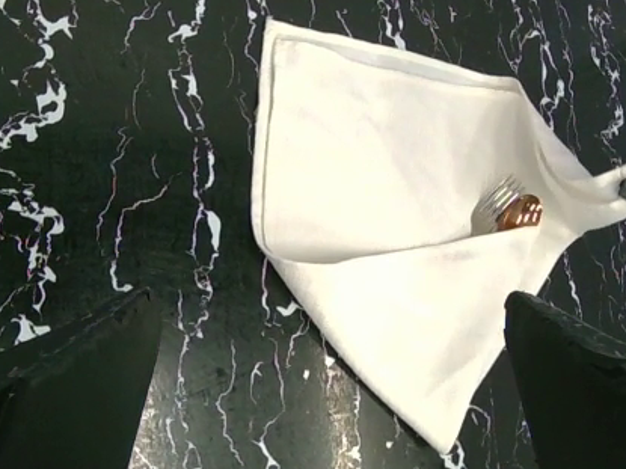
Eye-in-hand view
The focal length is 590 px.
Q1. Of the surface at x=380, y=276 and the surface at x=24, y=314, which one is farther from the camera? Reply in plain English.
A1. The surface at x=380, y=276, I'd say.

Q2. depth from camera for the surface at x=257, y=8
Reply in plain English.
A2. 44.5cm from the camera.

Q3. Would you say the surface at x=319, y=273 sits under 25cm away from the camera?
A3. No

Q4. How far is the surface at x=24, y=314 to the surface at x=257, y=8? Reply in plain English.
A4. Straight line: 26.9cm.

